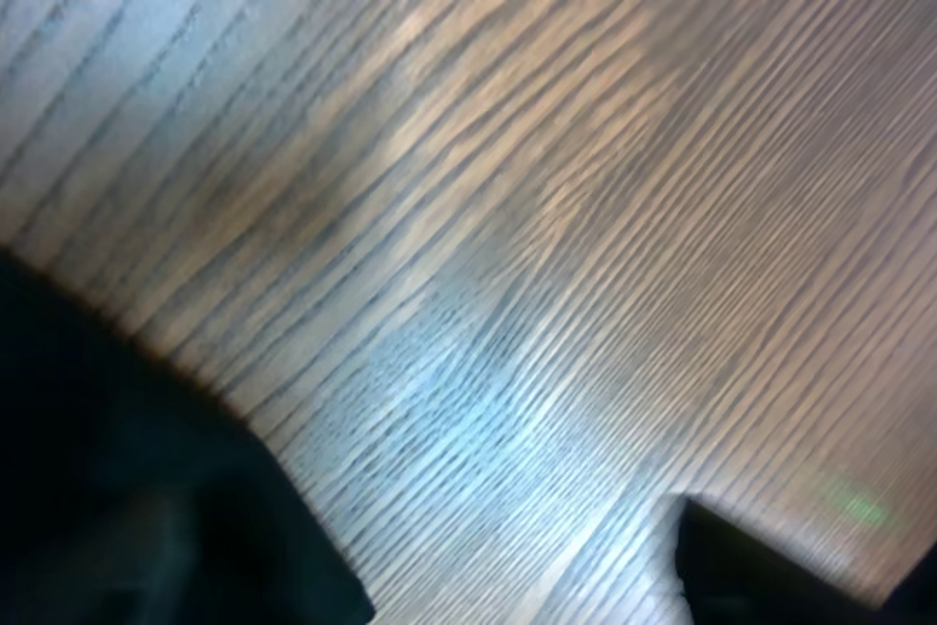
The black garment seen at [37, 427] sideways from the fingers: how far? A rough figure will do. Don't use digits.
Nine centimetres to the left.
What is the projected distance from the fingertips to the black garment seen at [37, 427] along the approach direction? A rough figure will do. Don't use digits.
Three centimetres.
